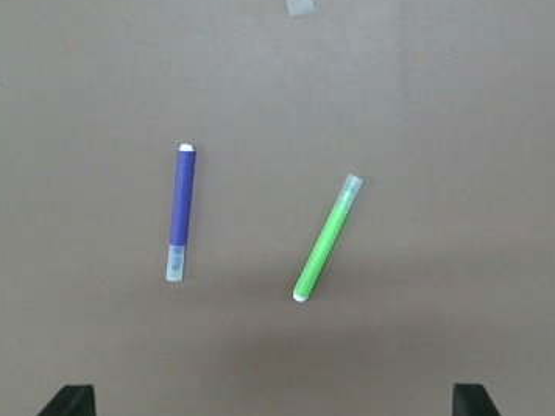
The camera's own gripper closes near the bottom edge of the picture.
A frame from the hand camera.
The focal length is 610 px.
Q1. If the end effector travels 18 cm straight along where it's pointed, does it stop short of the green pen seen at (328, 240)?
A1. yes

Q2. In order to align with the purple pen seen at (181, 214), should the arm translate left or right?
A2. left

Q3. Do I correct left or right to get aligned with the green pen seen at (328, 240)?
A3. right

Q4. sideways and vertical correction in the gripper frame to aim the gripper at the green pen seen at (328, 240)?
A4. right: 2.3 cm, down: 4.1 cm

